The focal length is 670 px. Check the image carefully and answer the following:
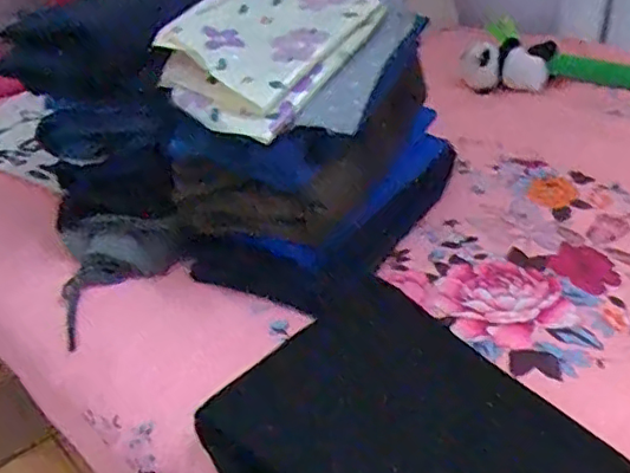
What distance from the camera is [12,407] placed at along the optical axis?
1196 millimetres

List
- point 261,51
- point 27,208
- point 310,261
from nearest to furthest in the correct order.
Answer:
1. point 261,51
2. point 310,261
3. point 27,208

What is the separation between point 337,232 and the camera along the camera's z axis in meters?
0.709

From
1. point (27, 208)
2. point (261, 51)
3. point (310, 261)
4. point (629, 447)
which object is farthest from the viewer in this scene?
point (27, 208)

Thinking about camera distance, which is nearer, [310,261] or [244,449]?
[244,449]

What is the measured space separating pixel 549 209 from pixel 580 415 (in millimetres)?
294

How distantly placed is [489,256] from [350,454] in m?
0.276

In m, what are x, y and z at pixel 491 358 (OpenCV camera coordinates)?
(0.153, 0.107, 0.573)

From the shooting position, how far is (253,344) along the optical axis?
60.0 centimetres

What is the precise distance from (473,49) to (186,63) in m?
0.502

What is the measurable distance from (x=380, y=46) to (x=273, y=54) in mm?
103

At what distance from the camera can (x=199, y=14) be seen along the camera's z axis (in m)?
0.654

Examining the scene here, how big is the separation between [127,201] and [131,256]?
62 mm

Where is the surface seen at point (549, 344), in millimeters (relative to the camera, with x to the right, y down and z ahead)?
(209, 97, 584)

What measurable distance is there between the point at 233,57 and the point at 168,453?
0.354 m

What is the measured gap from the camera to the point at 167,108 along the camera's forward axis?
66.3 cm

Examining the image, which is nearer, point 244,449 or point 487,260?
point 244,449

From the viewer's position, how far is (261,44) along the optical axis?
0.641m

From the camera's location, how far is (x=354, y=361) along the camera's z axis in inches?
21.82

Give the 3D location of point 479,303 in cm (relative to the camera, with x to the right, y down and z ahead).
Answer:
(15.6, 6.3, 62.4)

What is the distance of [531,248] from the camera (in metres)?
0.696

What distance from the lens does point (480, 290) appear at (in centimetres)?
64.0

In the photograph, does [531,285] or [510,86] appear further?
[510,86]
